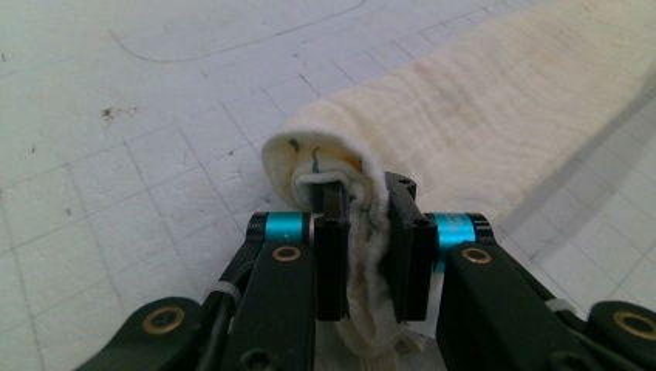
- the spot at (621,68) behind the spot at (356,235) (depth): 2.5 in
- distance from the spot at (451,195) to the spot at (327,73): 3.5 in
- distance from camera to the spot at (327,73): 6.3 in
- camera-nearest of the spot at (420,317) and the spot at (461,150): the spot at (420,317)
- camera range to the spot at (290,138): 3.7 in
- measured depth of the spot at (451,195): 4.0 in
